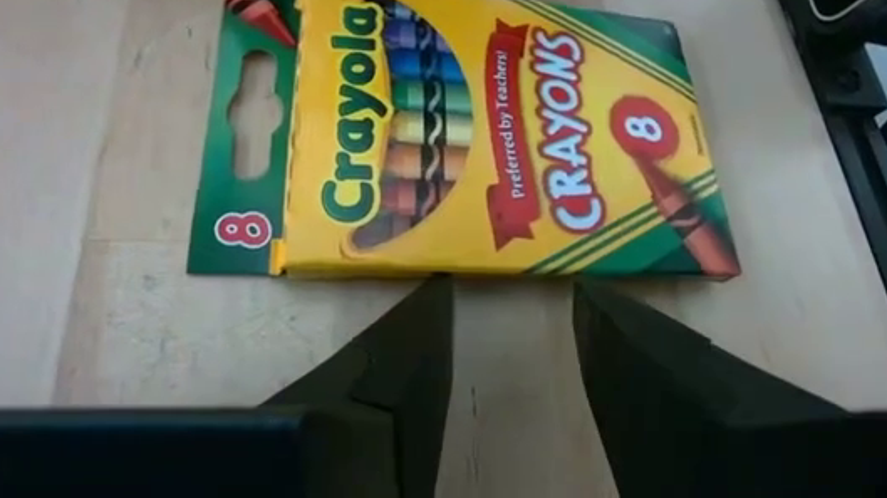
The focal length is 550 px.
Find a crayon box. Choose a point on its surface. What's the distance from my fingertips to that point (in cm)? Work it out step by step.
Where the fingertips would meet: pixel (514, 296), depth: about 11.0 cm
Crayon box: pixel (498, 155), depth: about 11.3 cm
Ahead = object depth - fingertip depth = 11.3 - 11.0 = 0.3 cm
Right of the fingertips: about -0.3 cm
Down from the fingertips: about -2.9 cm
Distance = sqrt(ahead^2 + right^2 + down^2) = sqrt(0.3^2 + (-0.3)^2 + (-2.9)^2) = 2.9 cm
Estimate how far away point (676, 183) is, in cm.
12.1
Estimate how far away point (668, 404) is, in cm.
6.6
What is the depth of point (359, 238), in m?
0.100
